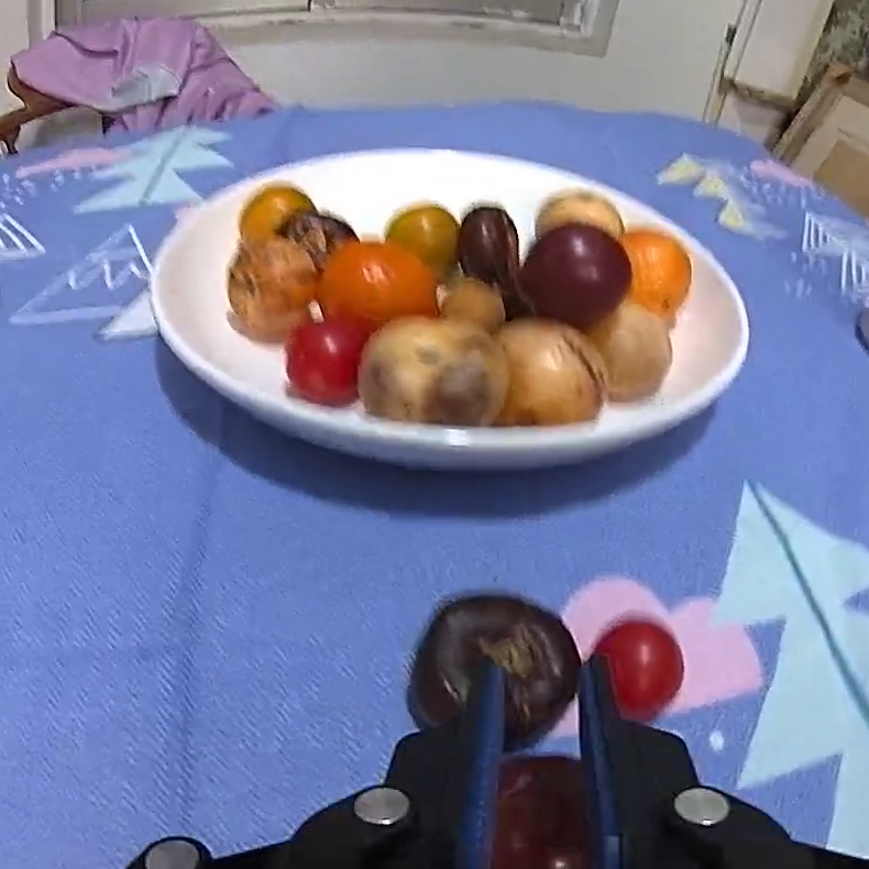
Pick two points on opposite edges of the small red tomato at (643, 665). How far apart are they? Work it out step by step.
Physical size ≈ 2.5 cm
Edges: (622, 621), (664, 709)
Size in pixels = √((664 − 622)² + (709 − 621)²) = 98 px
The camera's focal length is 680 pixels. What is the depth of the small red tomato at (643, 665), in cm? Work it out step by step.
Depth = focal length × physical size / size in pixels = 680 × 2.5 / 98 = 17.3 cm
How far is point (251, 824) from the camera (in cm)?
14.3
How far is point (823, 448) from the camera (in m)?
0.288
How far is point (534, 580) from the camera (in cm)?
21.0
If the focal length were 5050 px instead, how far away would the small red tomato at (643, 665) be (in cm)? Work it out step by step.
Depth = focal length × physical size / size in pixels = 5050 × 2.5 / 98 = 128.8 cm
